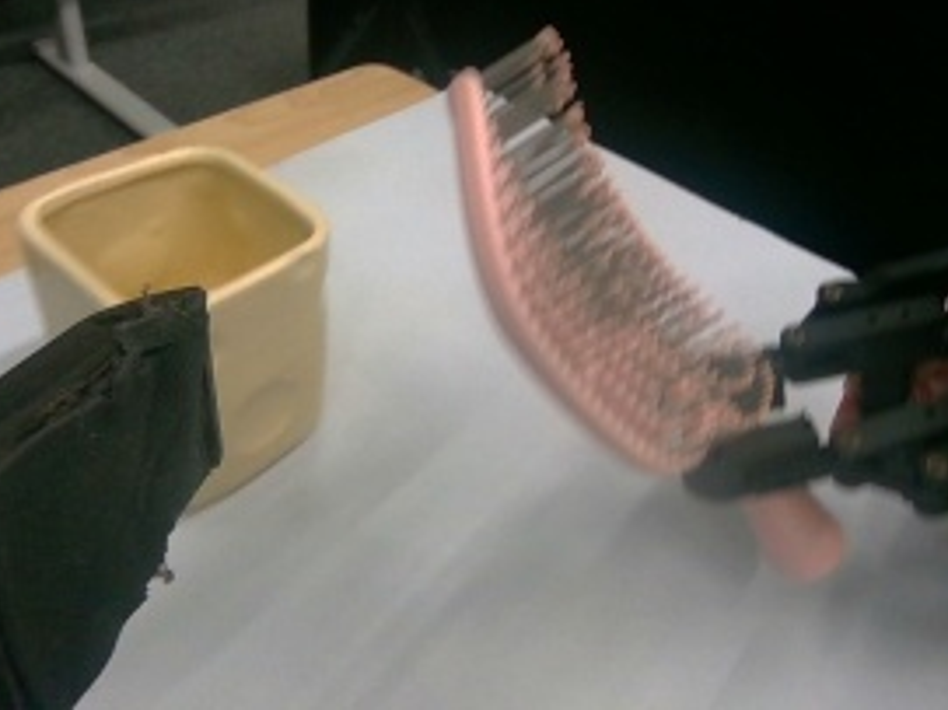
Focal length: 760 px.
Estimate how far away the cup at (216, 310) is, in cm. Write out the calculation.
Actual size ≈ 12.6 cm
Edge pixels: (106, 173), (309, 427)
Size in the image = sqrt((309 - 106)^2 + (427 - 173)^2) = 325 px
Distance = focal length * actual size / size in the image = 760 * 12.6 / 325 = 29.5 cm
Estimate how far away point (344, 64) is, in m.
1.539
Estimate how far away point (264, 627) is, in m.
0.272
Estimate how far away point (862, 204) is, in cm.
100.1
